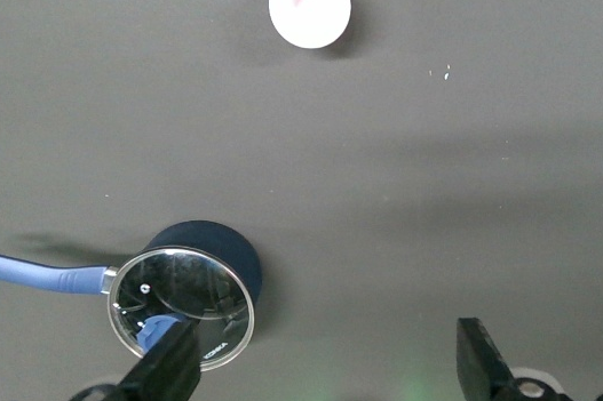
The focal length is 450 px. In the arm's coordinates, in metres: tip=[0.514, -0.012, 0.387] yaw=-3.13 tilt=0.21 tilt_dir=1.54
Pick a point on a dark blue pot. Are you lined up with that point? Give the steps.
Dark blue pot: at (215, 249)
Where the gripper would land: (350, 138)
Offset right in the picture ~ -0.159 m
Offset up in the picture ~ -0.117 m
Picture right, in the arm's axes = (cos(yaw), sin(yaw)) = (cos(-3.13), sin(-3.13)) = (-1.000, -0.012)
Picture up, in the arm's axes = (-sin(yaw), cos(yaw)) = (0.012, -1.000)
Move = offset right * picture right + offset up * picture up = -0.159 * (-1.000, -0.012) + (-0.117) * (0.012, -1.000) = (0.158, 0.119) m
Target = tip + move = (0.514, -0.012) + (0.158, 0.119) = (0.672, 0.107) m
Length of the move = sqrt(0.158**2 + 0.119**2) = 0.198 m
Lined up (within 0.02 m)? 0.198 >= 0.02, so no
